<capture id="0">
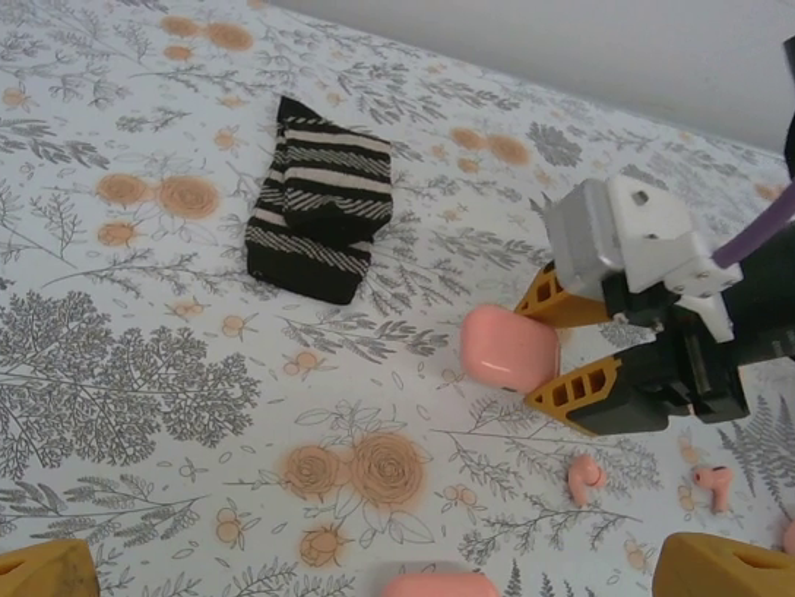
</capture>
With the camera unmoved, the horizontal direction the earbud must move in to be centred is left.
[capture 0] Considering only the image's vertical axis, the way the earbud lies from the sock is down.
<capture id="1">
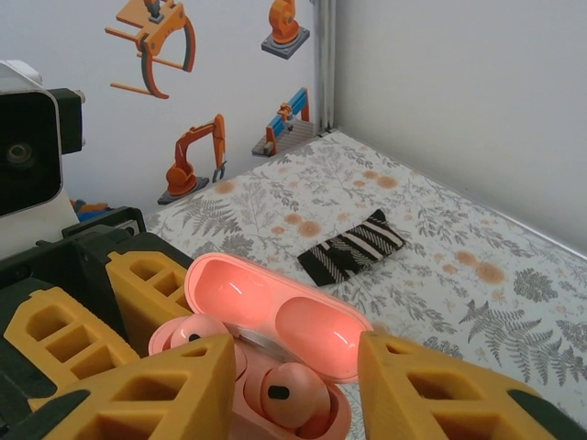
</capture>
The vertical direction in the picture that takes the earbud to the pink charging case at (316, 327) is up.
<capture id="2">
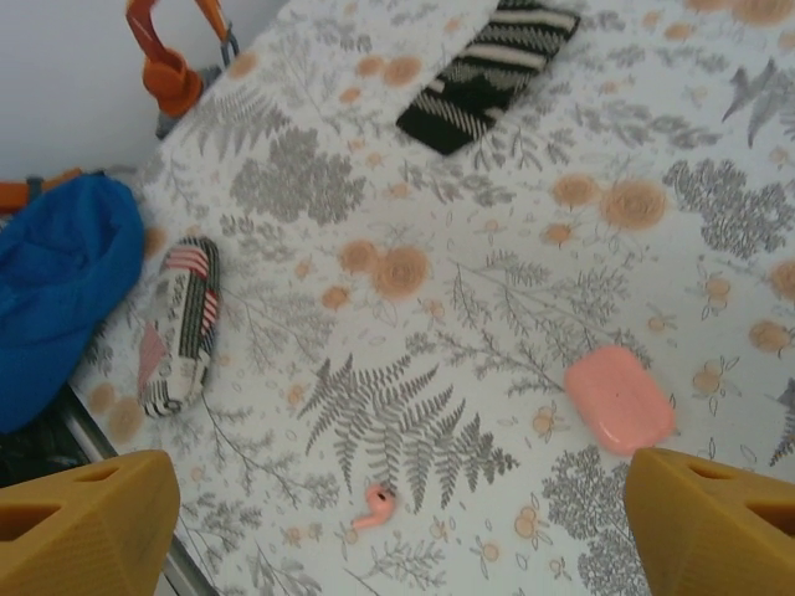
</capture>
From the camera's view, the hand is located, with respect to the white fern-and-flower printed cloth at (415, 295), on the left.
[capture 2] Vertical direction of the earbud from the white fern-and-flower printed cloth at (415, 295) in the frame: down
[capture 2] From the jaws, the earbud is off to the left as seen in the photo.
